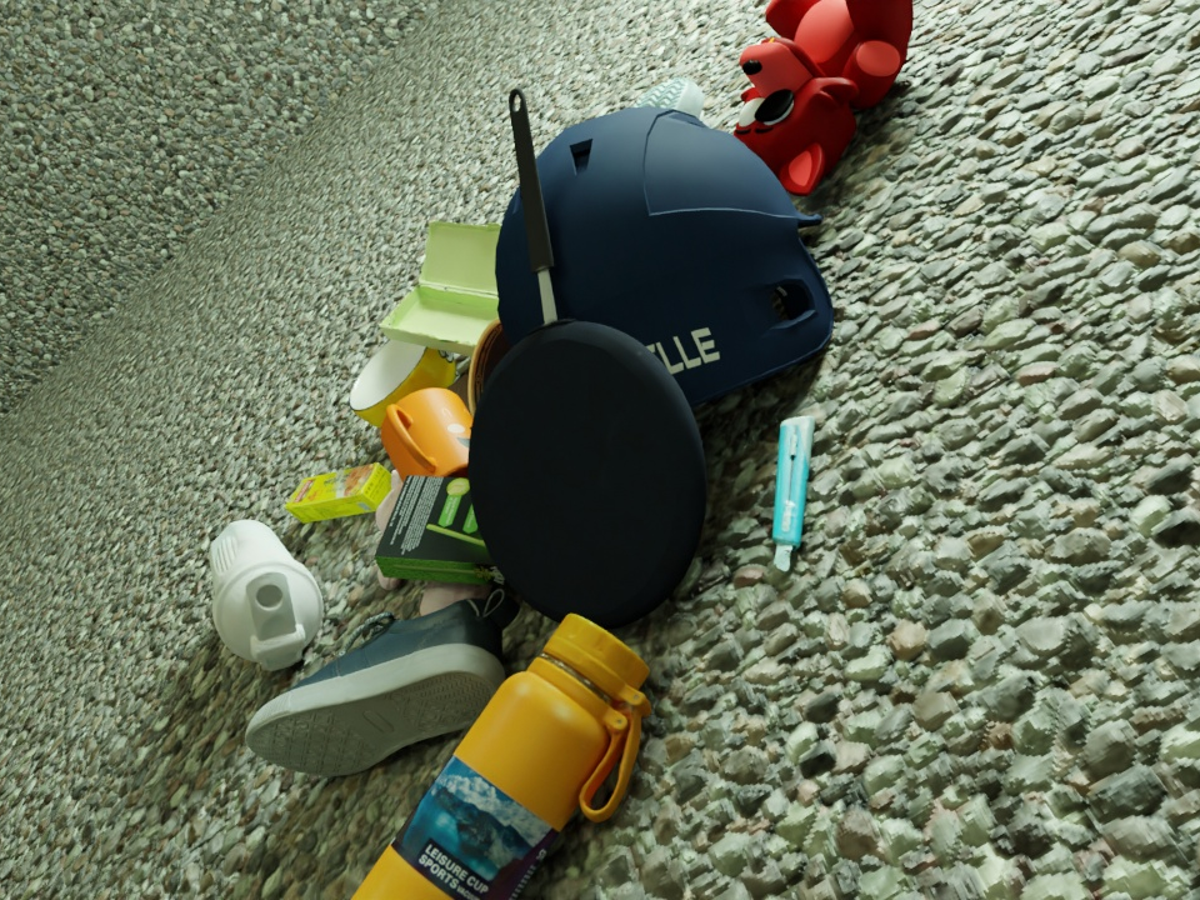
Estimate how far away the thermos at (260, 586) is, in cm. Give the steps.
Edges: (264, 524), (264, 669)
Actual size across the view ~ 13.7 cm
Size in the image = 669 - 524 = 145 px
Focal length ~ 1150 px
Distance from the camera = focal length * actual size / size in the image = 1150 * 13.7 / 145 = 108.7 cm
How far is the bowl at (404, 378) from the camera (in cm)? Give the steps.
Edges: (352, 409), (444, 356)
Actual size across the view ~ 10.8 cm
Size in the image = sqrt((444 - 352)**2 + (409 - 356)**2) = 106 px
Distance from the camera = focal length * actual size / size in the image = 1150 * 10.8 / 106 = 117.2 cm
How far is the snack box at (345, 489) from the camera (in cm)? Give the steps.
Edges: (285, 505), (391, 484)
Actual size across the view ~ 10.9 cm
Size in the image = sqrt((391 - 285)**2 + (505 - 484)**2) = 108 px
Distance from the camera = focal length * actual size / size in the image = 1150 * 10.9 / 108 = 116.1 cm
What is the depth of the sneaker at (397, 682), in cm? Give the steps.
Edges: (246, 727), (514, 618)
Actual size across the view ~ 20.8 cm
Size in the image = sqrt((514 - 246)**2 + (727 - 618)**2) = 289 px
Distance from the camera = focal length * actual size / size in the image = 1150 * 20.8 / 289 = 82.8 cm
